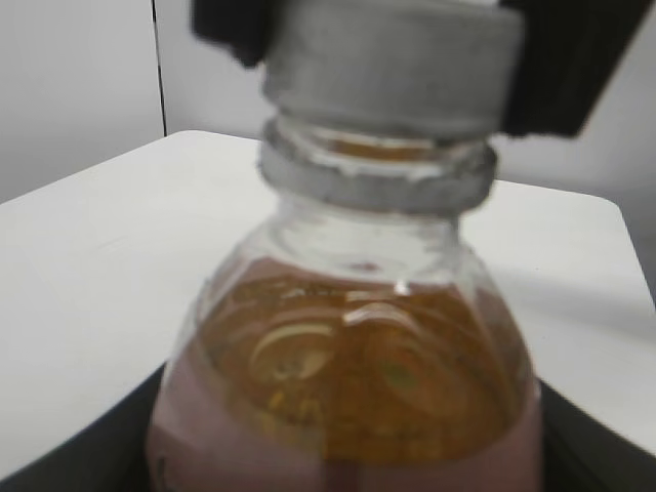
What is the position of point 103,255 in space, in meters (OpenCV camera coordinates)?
(-0.169, 0.020, 0.382)

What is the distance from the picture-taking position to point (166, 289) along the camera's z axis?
0.349 metres

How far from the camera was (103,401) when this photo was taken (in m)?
0.261

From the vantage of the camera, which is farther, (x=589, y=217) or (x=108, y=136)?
(x=108, y=136)

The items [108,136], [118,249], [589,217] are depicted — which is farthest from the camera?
[108,136]

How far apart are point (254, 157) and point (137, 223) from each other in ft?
0.641

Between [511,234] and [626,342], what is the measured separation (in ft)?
0.468

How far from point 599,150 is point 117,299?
0.467m

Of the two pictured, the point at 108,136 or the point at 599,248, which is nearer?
the point at 599,248

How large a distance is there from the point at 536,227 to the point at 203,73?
0.432 meters

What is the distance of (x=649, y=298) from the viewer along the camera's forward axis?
0.368 metres

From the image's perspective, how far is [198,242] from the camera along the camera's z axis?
1.336 ft

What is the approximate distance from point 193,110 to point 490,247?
431 millimetres

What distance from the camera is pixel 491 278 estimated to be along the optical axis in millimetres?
365

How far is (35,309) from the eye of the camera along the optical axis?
32.1 cm

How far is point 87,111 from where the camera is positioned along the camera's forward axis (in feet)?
1.901

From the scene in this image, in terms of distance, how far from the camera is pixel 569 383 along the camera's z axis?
286 millimetres

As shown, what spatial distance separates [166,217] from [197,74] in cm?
27.2

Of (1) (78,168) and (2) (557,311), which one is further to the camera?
(1) (78,168)

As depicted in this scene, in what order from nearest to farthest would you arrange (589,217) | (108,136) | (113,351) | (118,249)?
(113,351)
(118,249)
(589,217)
(108,136)

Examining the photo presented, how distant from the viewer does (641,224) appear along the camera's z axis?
0.530 metres

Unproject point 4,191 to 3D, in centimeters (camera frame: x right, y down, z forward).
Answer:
(-33.1, -3.9, 52.0)

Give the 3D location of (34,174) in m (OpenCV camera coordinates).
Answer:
(-0.313, -0.058, 0.543)
